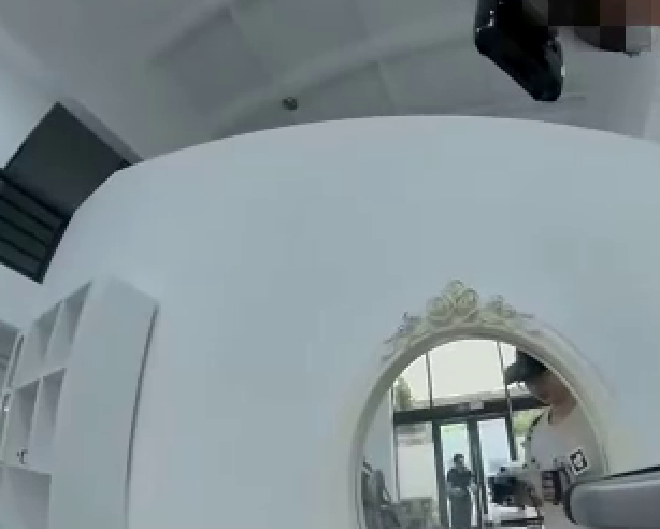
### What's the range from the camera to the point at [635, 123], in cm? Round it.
About 319 cm.

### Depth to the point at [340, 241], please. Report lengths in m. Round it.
About 0.93 m.

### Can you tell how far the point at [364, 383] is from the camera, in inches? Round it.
About 23 in.

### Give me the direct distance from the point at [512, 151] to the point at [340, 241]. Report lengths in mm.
About 547 mm.

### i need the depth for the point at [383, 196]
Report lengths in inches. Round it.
About 38 in.

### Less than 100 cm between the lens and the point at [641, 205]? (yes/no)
Yes.

